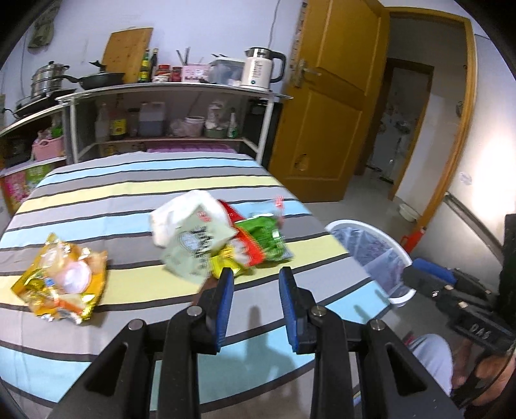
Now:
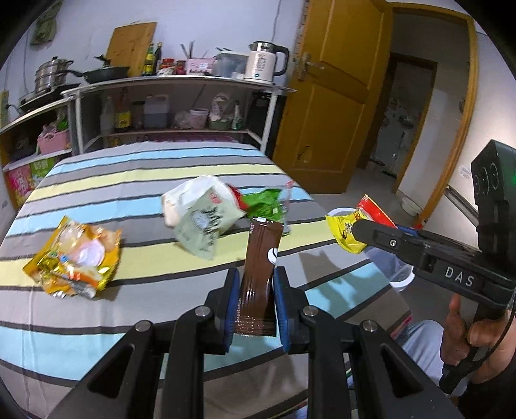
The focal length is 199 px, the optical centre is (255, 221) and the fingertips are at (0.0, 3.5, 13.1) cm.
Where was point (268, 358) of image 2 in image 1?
[261, 392]
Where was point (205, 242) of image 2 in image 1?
[196, 265]
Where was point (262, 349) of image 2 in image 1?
[255, 380]
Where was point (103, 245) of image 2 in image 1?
[89, 267]
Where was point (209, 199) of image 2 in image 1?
[198, 217]
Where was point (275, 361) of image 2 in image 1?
[269, 393]
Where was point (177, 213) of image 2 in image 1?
[166, 233]
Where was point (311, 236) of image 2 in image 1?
[309, 255]
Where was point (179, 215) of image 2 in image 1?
[167, 235]
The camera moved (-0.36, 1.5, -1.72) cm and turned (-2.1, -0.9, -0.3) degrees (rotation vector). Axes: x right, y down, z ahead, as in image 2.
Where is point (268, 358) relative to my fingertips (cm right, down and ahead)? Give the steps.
In image 1: (261, 392)
Lens distortion: too large to triangulate
Estimated depth ≈ 13.4 cm
Right of the camera ≈ 1.1 cm
Down from the camera ≈ 11.3 cm
From the fingertips = (right, down, depth) − fingertips = (1.1, 11.3, 13.4) − (0.0, 3.5, 13.1) = (1.1, 7.8, 0.3) cm
Would closing now pinch that exact spot? no
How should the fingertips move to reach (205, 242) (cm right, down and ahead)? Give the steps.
In image 1: (196, 265)
Lens distortion: too large to triangulate
Estimated depth ≈ 21.7 cm
Right of the camera = (x − centre x) × depth / focal length = (205 − 255) × 21.7 / 199 = -5.5 cm
Down from the camera = (y − centre y) × depth / focal length = (242 − 221) × 21.7 / 199 = 2.3 cm
From the fingertips = (right, down, depth) − fingertips = (-5.5, 2.3, 21.7) − (0.0, 3.5, 13.1) = (-5.5, -1.2, 8.6) cm
Would closing now pinch that exact spot? no
